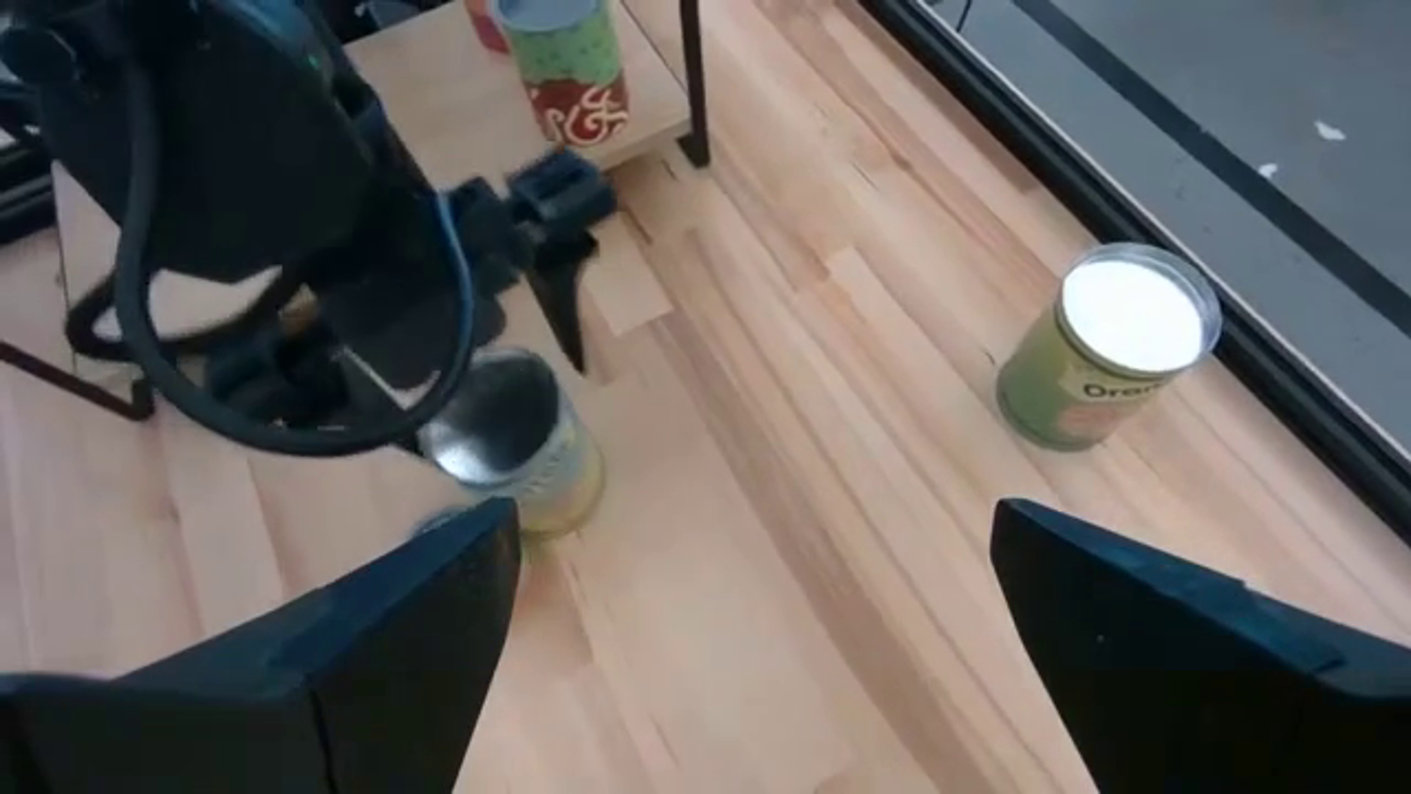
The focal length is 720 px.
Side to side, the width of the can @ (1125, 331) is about 6.5 centimeters.
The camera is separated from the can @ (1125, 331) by 31.7 centimeters.
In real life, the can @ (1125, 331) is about 11.4 centimeters long.
